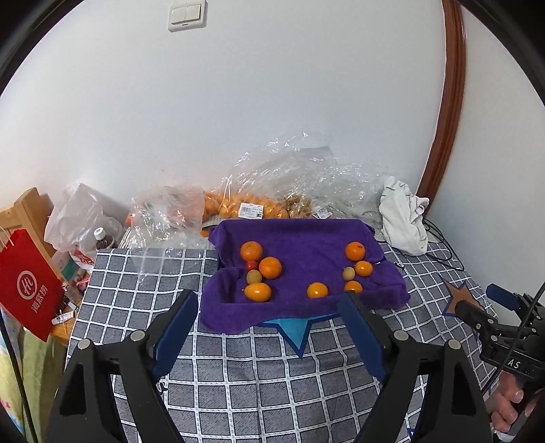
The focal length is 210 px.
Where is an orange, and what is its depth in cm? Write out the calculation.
Position in the image: (269, 266)
Opposite edges: (259, 268), (281, 268)
Apparent span = 281 - 259 = 22 px
True span ≈ 3.9 cm
Depth = focal length · true span / apparent span = 210 · 3.9 / 22 = 37.2 cm
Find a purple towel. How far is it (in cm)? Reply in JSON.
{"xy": [309, 246], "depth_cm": 44.1}
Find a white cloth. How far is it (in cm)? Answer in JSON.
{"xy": [402, 210], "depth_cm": 44.8}
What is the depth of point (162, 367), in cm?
6.4
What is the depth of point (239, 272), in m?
0.365
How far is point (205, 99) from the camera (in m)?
0.413
